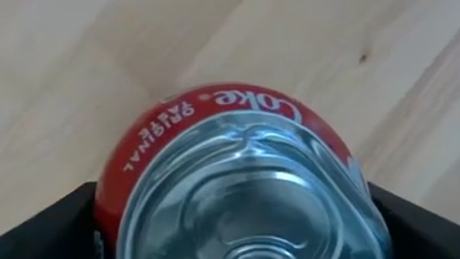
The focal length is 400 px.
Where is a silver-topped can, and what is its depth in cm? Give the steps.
Location: (244, 244)
Opposite edges: (95, 215), (379, 215)
Size in pixels = 379 - 95 = 284 px
Physical size ≈ 5.7 cm
Distance from the camera = focal length * physical size / size in pixels = 400 * 5.7 / 284 = 8.0 cm
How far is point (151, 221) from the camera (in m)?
0.076
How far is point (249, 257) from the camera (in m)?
0.075
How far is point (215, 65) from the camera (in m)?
0.199
